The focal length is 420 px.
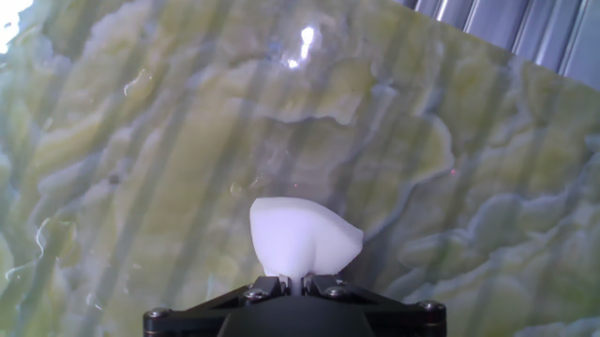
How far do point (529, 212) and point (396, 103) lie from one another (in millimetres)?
117

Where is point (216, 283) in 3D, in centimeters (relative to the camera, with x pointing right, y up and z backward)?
(-5.5, -7.6, -27.0)

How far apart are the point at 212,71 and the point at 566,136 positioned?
0.246 m

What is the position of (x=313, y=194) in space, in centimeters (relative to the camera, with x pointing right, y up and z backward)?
(0.7, -2.0, -27.8)

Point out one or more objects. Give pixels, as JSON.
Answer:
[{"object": "sponge", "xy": [304, 238]}]

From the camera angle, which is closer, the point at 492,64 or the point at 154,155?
the point at 154,155

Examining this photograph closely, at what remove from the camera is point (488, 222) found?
0.939 feet

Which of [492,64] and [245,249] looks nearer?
[245,249]

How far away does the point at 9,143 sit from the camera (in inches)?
10.39

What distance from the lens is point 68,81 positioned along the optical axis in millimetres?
269

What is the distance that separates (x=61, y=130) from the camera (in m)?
0.267

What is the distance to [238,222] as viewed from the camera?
27.3 centimetres

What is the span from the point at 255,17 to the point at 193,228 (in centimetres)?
14.4

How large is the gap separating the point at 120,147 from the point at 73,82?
5.0 centimetres

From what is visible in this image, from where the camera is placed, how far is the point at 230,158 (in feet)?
0.901

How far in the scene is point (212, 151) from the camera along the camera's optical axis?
274mm

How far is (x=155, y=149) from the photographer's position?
0.889 ft
